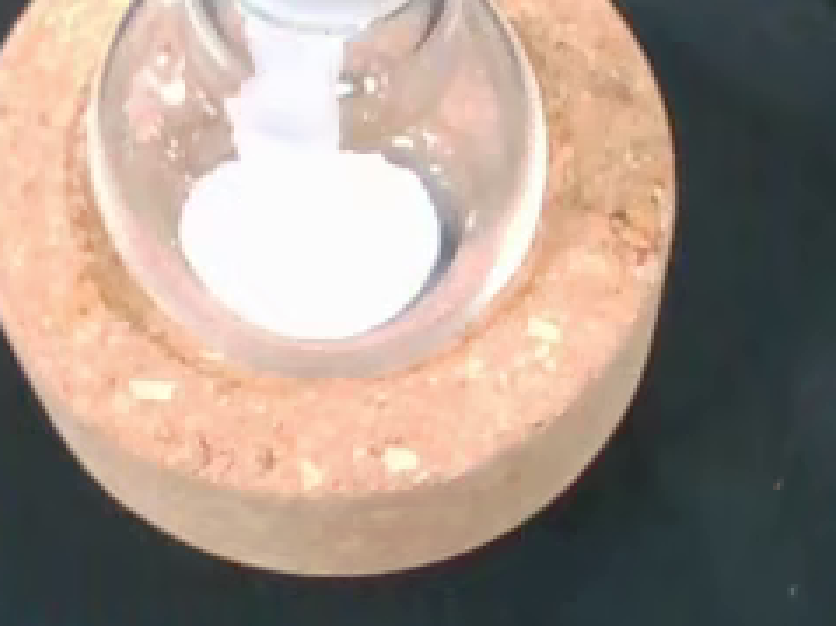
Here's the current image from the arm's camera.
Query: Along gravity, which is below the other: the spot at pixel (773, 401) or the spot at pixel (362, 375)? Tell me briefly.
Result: The one that's lower is the spot at pixel (773, 401).
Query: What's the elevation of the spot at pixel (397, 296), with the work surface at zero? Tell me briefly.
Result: Relative to the work surface, the height of the spot at pixel (397, 296) is 28mm.
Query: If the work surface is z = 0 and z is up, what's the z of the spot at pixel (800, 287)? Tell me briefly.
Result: Measured up from the work surface, the spot at pixel (800, 287) is at 0mm.
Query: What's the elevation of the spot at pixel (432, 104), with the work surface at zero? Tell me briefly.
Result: The spot at pixel (432, 104) is 45mm above the work surface.
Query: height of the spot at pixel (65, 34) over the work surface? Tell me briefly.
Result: Measured up from the work surface, the spot at pixel (65, 34) is at 29mm.
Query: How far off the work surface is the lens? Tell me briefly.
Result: The camera is 243mm above the work surface.
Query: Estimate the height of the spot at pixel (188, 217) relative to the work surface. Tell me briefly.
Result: The spot at pixel (188, 217) is 33mm above the work surface.
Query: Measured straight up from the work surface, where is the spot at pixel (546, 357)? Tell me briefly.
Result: Relative to the work surface, the height of the spot at pixel (546, 357) is 28mm.
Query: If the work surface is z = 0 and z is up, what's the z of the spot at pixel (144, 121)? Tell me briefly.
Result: Measured up from the work surface, the spot at pixel (144, 121) is at 38mm.
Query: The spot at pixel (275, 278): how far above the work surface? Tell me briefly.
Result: The spot at pixel (275, 278) is 29mm above the work surface.
